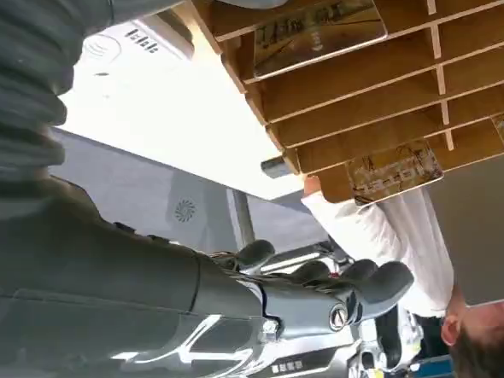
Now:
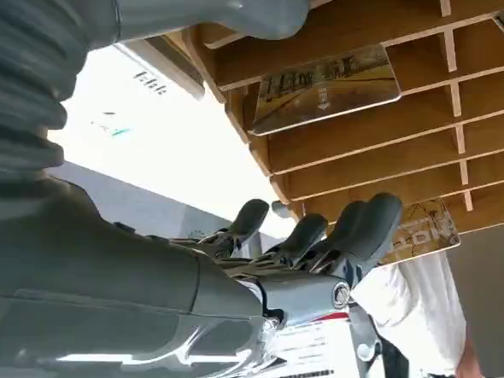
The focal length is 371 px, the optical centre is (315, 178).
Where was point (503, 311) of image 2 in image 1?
[484, 246]
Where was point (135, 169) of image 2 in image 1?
[127, 133]
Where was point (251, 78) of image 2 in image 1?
[246, 27]
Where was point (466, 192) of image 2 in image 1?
[448, 131]
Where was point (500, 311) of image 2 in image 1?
[481, 246]
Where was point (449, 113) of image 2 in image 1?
[430, 55]
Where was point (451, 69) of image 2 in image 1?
[431, 12]
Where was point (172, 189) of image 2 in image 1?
[165, 153]
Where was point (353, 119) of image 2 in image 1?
[343, 63]
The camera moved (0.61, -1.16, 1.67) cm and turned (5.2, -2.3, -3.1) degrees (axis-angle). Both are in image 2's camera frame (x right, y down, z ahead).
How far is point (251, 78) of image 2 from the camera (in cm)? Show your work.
Match in image 1: (246, 27)
Lens distortion: small
Corrected for the turn = (246, 27) rotated by (-5.2, 2.3, 3.1) degrees = (270, 63)
Disparity in x = 270 - 251 = 19 px
Pixels from centre = 270 - 315 = -45 px
Depth = (focal length · move right - pixels from centre · move ahead) / disparity = (371 · 0.61 - (-45) · 1.67) / 19 = (226.31 - (-75.15)) / 19 = 301.46 / 19 = 15.9 cm
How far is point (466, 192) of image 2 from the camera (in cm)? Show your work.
Match in image 1: (448, 131)
Lens distortion: small
Corrected for the turn = (448, 131) rotated by (-5.2, 2.3, 3.1) degrees = (466, 172)
Disparity in y = 172 - 192 = -20 px
Pixels from centre = 172 - 178 = -6 px
Depth = (focal length · move down - pixels from centre · move ahead) / disparity = (371 · (-1.16) - (-6) · 1.67) / (-20) = (-430.36 - (-10.02)) / (-20) = -420.34 / (-20) = 21.0 cm
